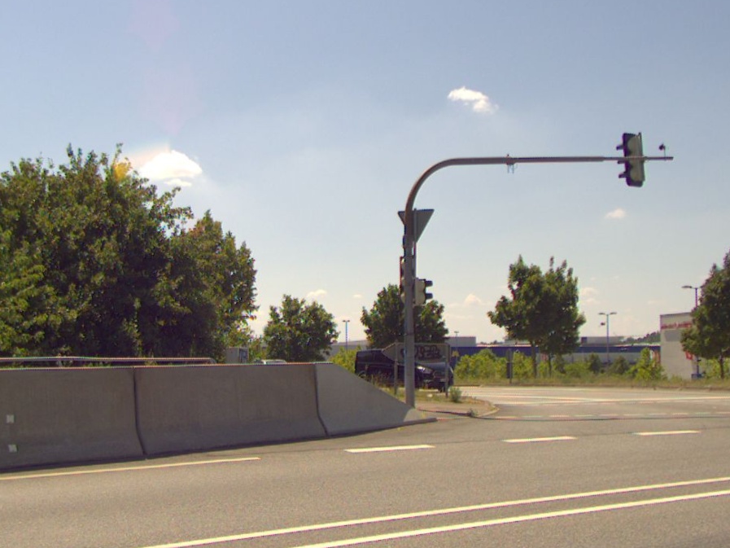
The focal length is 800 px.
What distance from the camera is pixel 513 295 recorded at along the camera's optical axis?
56.4m

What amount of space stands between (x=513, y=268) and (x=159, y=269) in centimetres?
4216

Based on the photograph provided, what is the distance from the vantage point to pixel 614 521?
6.93 m

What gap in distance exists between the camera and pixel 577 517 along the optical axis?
6.92 meters

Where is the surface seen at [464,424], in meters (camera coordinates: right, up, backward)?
(1.62, -2.44, -13.75)

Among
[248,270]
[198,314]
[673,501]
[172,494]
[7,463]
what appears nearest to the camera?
[172,494]

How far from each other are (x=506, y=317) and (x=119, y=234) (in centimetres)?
4112

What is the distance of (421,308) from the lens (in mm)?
68405

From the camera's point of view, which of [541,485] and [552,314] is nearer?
[541,485]

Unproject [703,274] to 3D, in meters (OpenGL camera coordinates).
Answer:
(20.73, -0.21, -55.02)

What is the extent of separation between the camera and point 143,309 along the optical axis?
21197mm

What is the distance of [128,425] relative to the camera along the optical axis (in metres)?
10.2

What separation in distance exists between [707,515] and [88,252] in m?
15.1

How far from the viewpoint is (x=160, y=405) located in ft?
35.2

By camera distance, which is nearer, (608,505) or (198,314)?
(608,505)

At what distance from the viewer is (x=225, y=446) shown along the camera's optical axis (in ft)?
34.0

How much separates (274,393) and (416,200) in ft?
26.4

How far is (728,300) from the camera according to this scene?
176ft

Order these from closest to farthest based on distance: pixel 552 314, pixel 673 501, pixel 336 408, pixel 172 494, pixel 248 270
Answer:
pixel 172 494
pixel 673 501
pixel 336 408
pixel 248 270
pixel 552 314

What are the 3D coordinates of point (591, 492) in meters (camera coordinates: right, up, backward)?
(2.19, -2.07, -8.24)

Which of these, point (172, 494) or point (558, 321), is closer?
point (172, 494)

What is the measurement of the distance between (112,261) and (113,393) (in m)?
8.63

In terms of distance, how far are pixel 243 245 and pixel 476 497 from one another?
3166 cm
